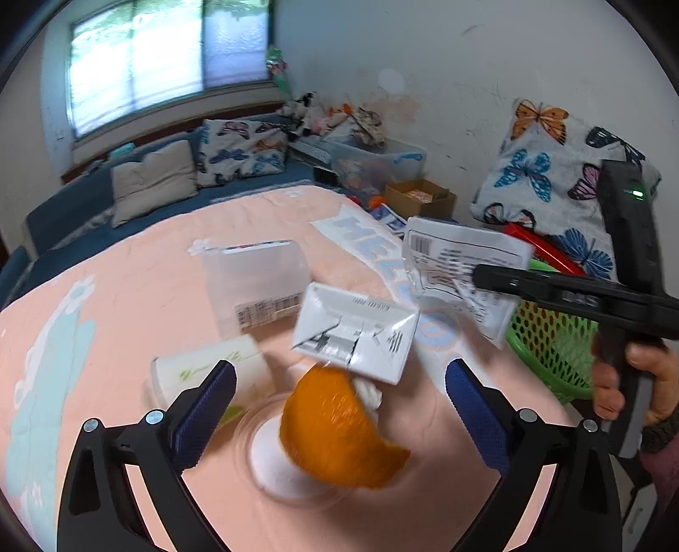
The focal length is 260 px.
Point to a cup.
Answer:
[204,374]

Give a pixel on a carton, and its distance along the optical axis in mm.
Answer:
[357, 336], 137 mm

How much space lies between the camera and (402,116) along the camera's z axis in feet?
3.539

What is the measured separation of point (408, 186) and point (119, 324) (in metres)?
1.200

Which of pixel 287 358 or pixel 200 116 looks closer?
pixel 287 358

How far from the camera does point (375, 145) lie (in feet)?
4.069

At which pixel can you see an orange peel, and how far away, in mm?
(335, 429), 123 mm

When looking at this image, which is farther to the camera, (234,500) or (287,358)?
(287,358)

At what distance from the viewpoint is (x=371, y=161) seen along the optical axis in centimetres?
101.5

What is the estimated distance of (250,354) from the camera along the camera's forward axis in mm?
174

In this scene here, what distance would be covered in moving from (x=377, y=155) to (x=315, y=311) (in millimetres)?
1003

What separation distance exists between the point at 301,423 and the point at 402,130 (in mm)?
1367

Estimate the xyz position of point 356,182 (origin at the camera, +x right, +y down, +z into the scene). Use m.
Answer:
(0.080, -0.498, 1.158)

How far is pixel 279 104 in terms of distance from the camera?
1788mm

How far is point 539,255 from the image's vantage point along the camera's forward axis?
532mm

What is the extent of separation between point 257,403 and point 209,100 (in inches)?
100.74

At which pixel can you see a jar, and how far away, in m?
(255, 285), 0.210 m

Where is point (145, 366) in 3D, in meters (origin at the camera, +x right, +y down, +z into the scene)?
(-0.203, 0.081, 0.209)

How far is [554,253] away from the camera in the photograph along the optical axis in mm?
502

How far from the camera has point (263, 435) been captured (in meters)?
0.177

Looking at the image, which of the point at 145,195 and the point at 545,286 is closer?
the point at 545,286
